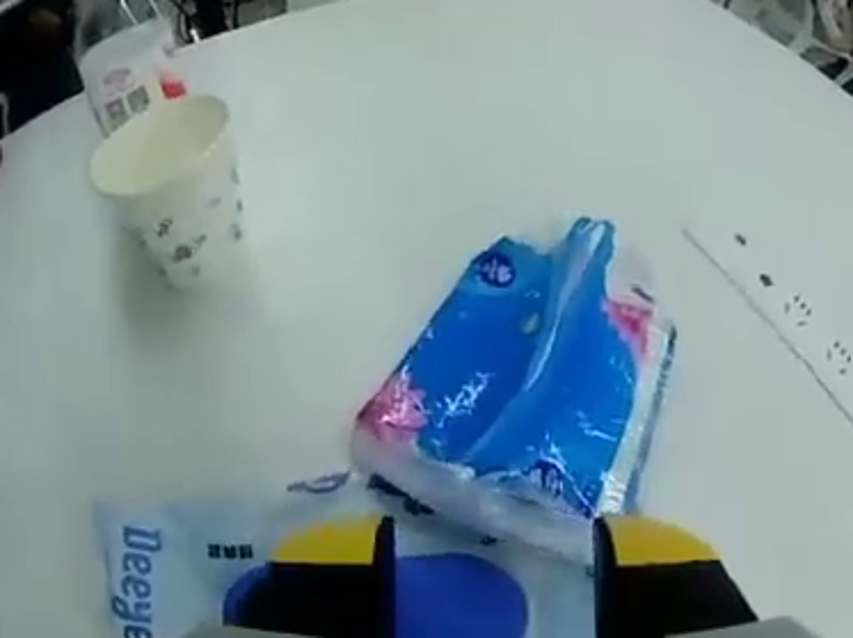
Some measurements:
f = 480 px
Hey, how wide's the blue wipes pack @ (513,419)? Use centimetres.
10.9 centimetres
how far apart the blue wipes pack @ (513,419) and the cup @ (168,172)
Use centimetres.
16.9 centimetres
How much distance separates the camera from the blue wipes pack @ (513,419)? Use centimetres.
15.8 centimetres
